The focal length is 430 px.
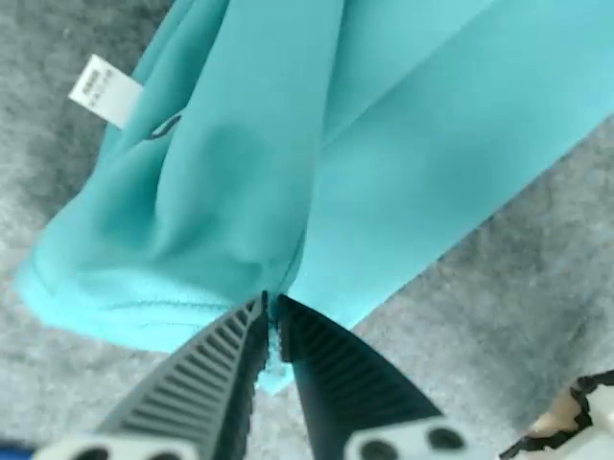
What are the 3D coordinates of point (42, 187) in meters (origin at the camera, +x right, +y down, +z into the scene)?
(-0.087, -0.015, 0.144)

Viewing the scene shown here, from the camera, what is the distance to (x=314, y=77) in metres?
0.123

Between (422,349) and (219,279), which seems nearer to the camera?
(219,279)

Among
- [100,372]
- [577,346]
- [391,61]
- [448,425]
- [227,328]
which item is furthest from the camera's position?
[577,346]

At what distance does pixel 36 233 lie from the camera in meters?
0.152

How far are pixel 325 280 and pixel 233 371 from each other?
0.073m

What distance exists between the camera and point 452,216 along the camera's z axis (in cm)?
15.6

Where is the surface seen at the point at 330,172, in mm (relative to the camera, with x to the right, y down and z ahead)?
(9, -20, 147)

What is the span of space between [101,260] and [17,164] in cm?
5.1

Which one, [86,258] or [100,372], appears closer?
[86,258]

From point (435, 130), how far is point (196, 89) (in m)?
0.077

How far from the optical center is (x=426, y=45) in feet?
0.435

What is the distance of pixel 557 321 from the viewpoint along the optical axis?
7.86 inches

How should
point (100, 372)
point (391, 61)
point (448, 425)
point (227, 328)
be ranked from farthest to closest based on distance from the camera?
1. point (100, 372)
2. point (391, 61)
3. point (227, 328)
4. point (448, 425)

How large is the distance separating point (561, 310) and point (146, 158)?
0.186 m

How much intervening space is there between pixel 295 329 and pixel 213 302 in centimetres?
3.0

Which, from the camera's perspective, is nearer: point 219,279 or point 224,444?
point 224,444

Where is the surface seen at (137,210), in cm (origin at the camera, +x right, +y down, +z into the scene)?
(-4.7, -0.6, 12.2)

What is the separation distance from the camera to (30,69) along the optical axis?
5.00 inches

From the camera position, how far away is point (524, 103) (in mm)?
145

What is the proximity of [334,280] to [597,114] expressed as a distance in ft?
0.357

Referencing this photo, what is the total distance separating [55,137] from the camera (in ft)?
0.450

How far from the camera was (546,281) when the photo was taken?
0.616 ft
